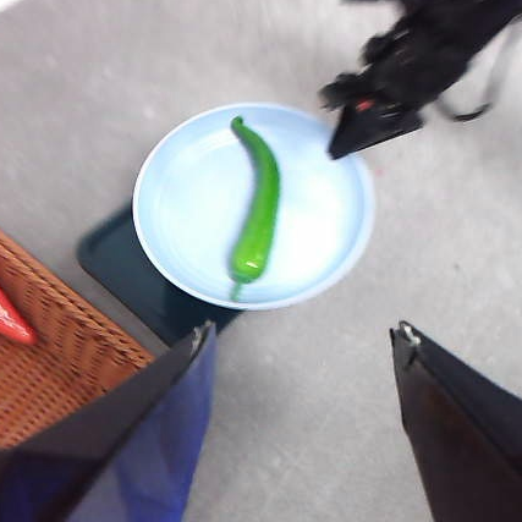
<question>Tool tip moves 60 cm along its heading. Still short of the basket at x=15, y=350 afterwards? (yes/no)</question>
<answer>no</answer>
<question>Please report the distance between the fingertips and the pepper at x=259, y=198.</question>
<answer>approx. 33.1 cm</answer>
<question>Relative to the TCP, is the basket at x=15, y=350 off to the right? (yes/no)</question>
<answer>no</answer>
<question>Do we move right or left to line up with the plate at x=322, y=216?</question>
<answer>right</answer>
<question>Determine the axial distance between the fingertips and the plate at x=322, y=216.</question>
<answer>approx. 33.1 cm</answer>
